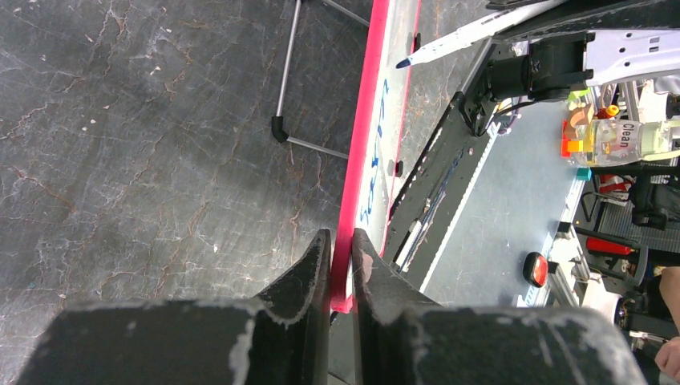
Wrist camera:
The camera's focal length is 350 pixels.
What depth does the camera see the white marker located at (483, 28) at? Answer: 16cm
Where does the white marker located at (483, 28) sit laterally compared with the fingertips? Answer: right by 7cm
